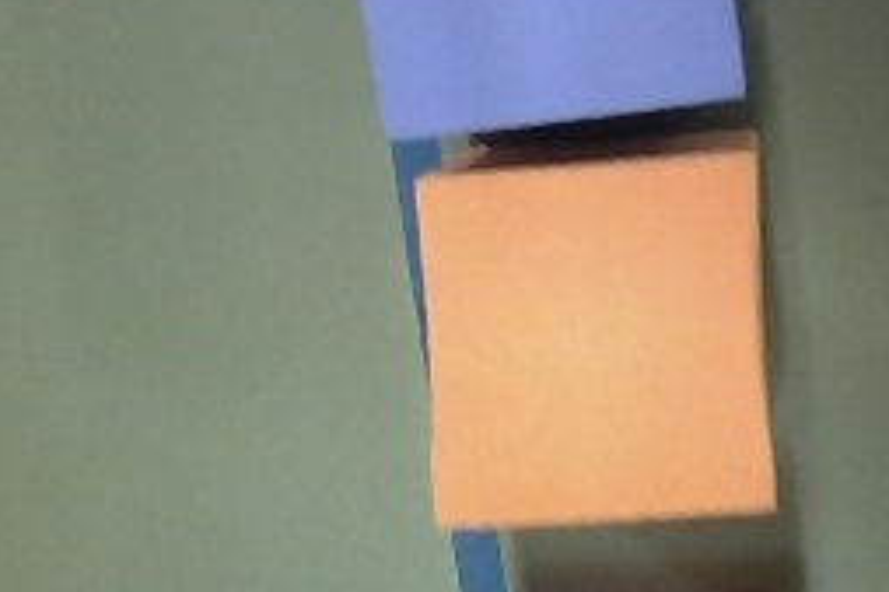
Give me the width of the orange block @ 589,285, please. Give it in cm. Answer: Around 5.6 cm across.
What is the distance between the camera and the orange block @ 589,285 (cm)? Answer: That's 27.6 cm.
